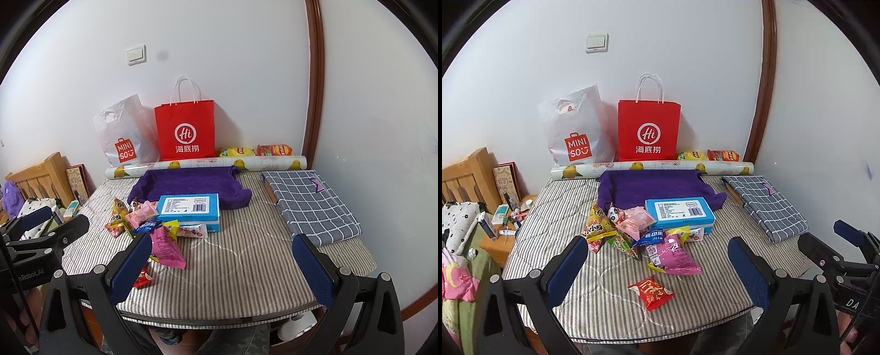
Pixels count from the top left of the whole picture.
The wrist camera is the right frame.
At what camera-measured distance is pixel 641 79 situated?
55.9cm

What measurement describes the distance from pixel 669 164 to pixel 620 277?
43.6 centimetres

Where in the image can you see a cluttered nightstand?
(505, 221)

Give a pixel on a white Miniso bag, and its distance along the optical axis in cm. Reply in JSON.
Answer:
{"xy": [575, 133], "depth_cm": 50.8}

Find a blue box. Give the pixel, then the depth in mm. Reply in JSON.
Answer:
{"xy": [680, 213], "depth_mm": 377}

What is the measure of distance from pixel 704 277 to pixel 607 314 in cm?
20.0

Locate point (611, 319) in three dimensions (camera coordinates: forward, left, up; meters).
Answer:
(0.214, 0.080, -0.219)

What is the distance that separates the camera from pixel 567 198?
482 mm

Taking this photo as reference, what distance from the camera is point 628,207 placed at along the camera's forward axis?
466 mm

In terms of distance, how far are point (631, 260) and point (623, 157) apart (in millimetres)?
419

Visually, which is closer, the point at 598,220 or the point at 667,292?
the point at 667,292

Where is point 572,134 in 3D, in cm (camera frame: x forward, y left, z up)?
(50.7, 29.8, 19.3)

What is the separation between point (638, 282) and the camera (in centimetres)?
28.5

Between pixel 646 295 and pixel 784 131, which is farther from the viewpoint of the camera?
pixel 784 131

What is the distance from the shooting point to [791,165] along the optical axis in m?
0.58

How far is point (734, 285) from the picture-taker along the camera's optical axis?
11.12 inches

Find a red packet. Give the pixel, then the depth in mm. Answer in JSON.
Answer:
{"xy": [651, 292], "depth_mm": 245}

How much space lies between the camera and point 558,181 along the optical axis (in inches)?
21.84

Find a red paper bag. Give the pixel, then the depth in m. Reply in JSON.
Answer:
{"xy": [648, 131], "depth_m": 0.587}

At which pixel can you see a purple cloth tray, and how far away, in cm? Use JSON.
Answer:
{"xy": [650, 188], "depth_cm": 55.6}

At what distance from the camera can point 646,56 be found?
50.2 centimetres

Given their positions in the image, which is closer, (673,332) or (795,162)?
(673,332)

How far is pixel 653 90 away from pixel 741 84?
1.422 feet
